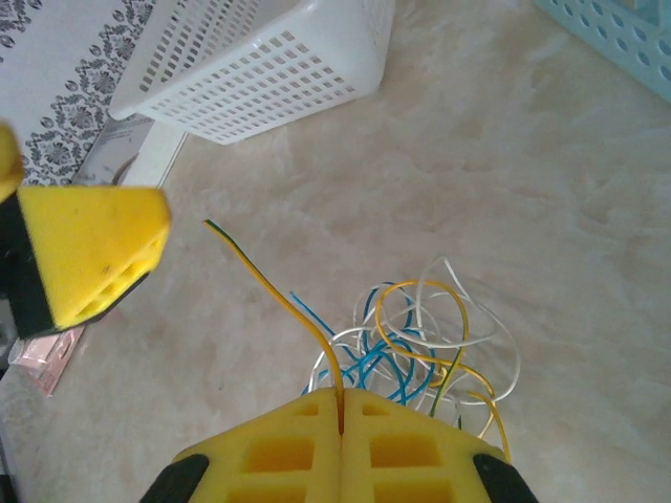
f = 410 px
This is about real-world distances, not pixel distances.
Straight-line distance, the spot at x=274, y=245 to the spot at x=510, y=298?
183 mm
What distance separates the spot at x=632, y=447 from the camera?
155 mm
Estimate the distance from the camera to the spot at x=274, y=245.
324 mm
Given the spot at x=108, y=358 and the spot at x=320, y=253, return the one farther from the camera.
the spot at x=108, y=358
The spot at x=36, y=302 — depth?
153 mm
